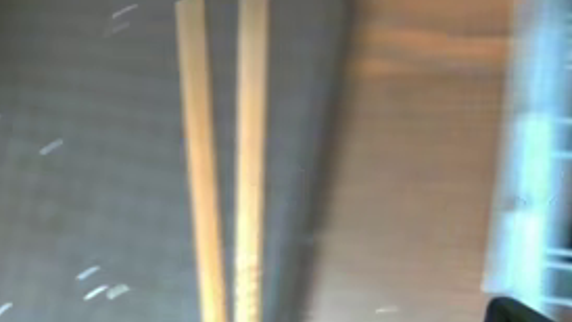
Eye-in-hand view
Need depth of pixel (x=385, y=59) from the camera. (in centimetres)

About 38 cm

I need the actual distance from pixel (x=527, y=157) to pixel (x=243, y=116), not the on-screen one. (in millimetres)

About 153 mm

